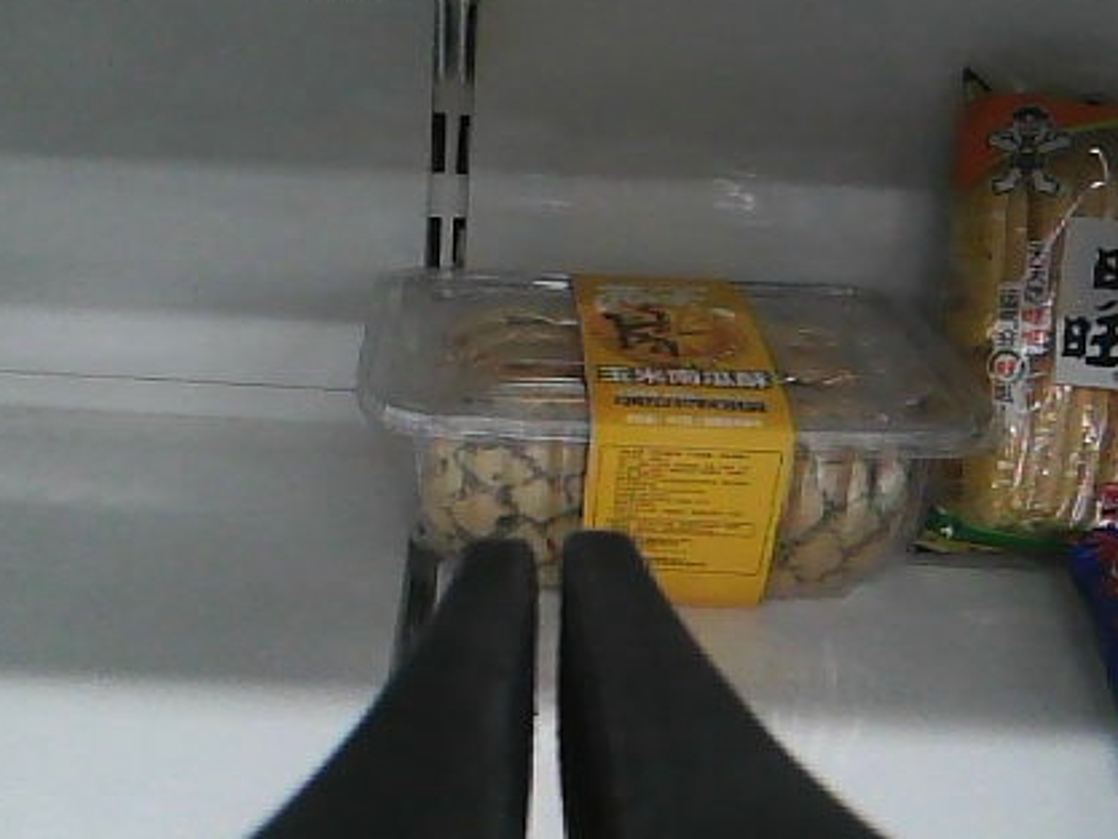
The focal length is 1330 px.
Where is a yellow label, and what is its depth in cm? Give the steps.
Position in the image: (676, 427)
Endpoints: (591, 443), (794, 436)
Apparent span = √((794 - 591)² + (443 - 436)²) = 203 px
True span ≈ 7.2 cm
Depth = focal length × true span / apparent span = 1330 × 7.2 / 203 = 47.2 cm
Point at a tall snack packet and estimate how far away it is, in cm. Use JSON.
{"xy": [1089, 336], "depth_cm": 55.4}
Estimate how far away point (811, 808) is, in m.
0.075
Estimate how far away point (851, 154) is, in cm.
60.1
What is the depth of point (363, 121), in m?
0.601
